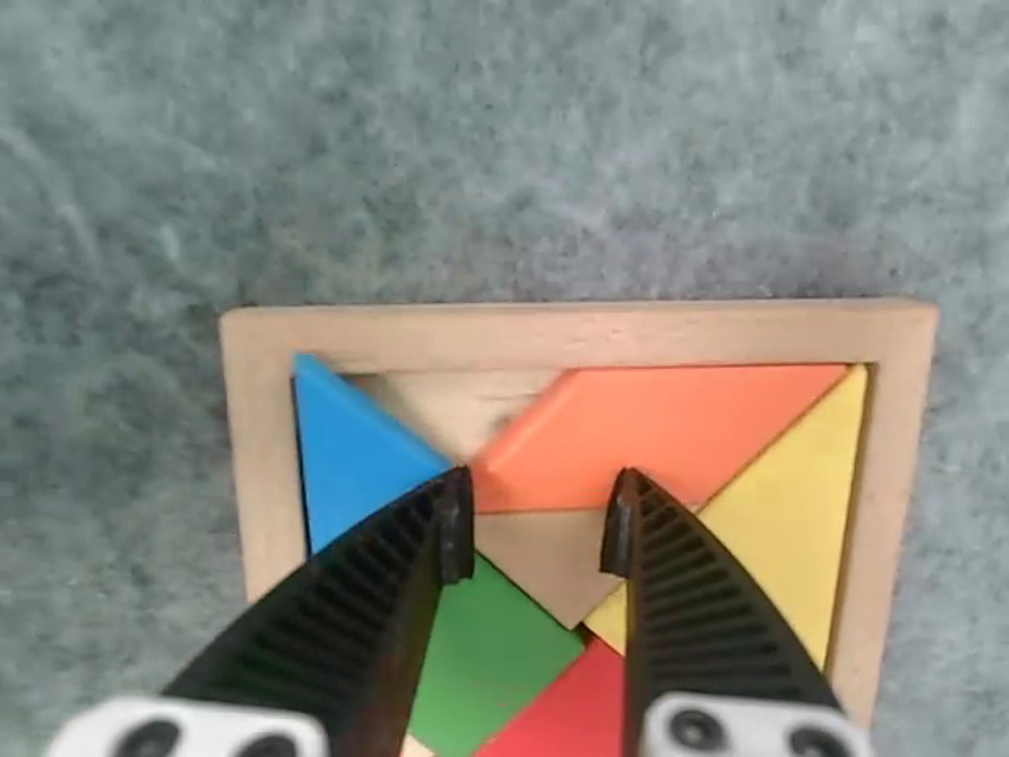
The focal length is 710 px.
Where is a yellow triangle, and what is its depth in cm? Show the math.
Position in the image: (789, 505)
Endpoints: (715, 498), (845, 516)
Size in the image = sqrt((845 - 715)^2 + (516 - 498)^2) = 131 px
Physical size ≈ 2.5 cm
Distance from the camera = focal length * physical size / size in the image = 710 * 2.5 / 131 = 13.5 cm
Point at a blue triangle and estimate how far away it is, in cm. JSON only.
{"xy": [349, 458], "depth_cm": 11.9}
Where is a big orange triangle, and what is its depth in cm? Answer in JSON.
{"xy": [662, 434], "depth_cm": 12.4}
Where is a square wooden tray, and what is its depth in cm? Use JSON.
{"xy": [568, 335], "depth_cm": 11.7}
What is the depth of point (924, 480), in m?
0.142
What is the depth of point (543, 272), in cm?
12.1
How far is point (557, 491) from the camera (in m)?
0.126
